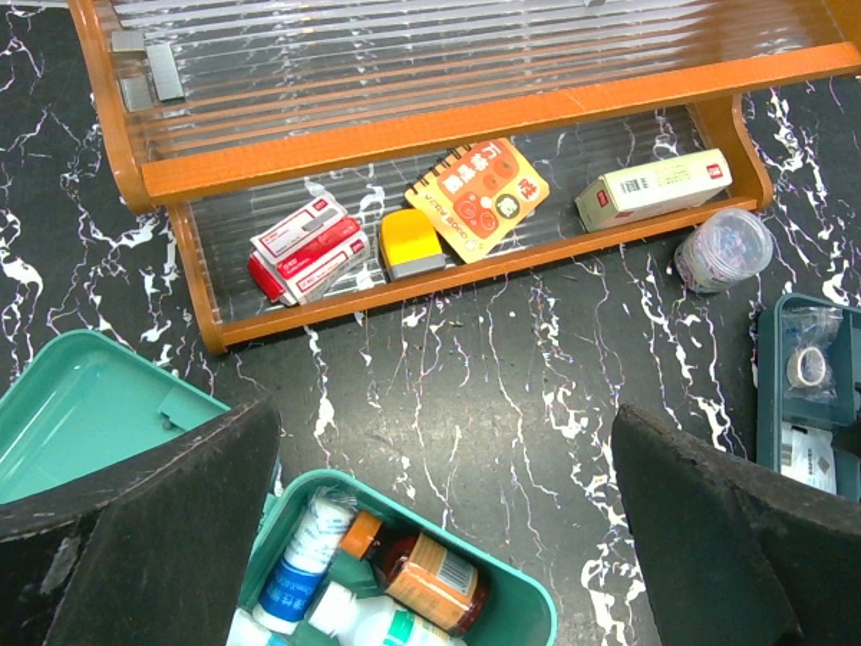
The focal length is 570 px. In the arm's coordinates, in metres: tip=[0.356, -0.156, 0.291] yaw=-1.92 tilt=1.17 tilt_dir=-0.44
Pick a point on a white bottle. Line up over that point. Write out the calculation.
White bottle: pixel (391, 642)
Where the gripper would land: (369, 475)
Error right in the picture ≈ 0.014 m
Error up in the picture ≈ -0.101 m
Picture right, in the arm's axes = (cos(yaw), sin(yaw)) = (cos(-1.92), sin(-1.92)) = (-0.342, -0.940)
Picture up, in the arm's axes = (-sin(yaw), cos(yaw)) = (0.940, -0.342)
Move = error right * picture right + error up * picture up = 0.014 * (-0.342, -0.940) + (-0.101) * (0.940, -0.342) = (-0.100, 0.021) m
New position = tip + move = (0.356, -0.156) + (-0.100, 0.021) = (0.256, -0.135) m
Distance to move = sqrt((-0.100)^2 + 0.021^2) = 0.102 m
Lined up before moving (within 0.02 m)? 0.102 >= 0.02, so no
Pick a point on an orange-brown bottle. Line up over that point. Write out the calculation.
Orange-brown bottle: pixel (422, 576)
Where the gripper would land: (369, 475)
Error right in the picture ≈ 0.032 m
Error up in the picture ≈ -0.064 m
Picture right, in the arm's axes = (cos(yaw), sin(yaw)) = (cos(-1.92), sin(-1.92)) = (-0.342, -0.940)
Picture up, in the arm's axes = (-sin(yaw), cos(yaw)) = (0.940, -0.342)
Move = error right * picture right + error up * picture up = 0.032 * (-0.342, -0.940) + (-0.064) * (0.940, -0.342) = (-0.071, -0.008) m
New position = tip + move = (0.356, -0.156) + (-0.071, -0.008) = (0.285, -0.164) m
Distance to move = sqrt((-0.071)^2 + (-0.008)^2) = 0.071 m
Lined up before moving (within 0.02 m)? 0.071 >= 0.02, so no
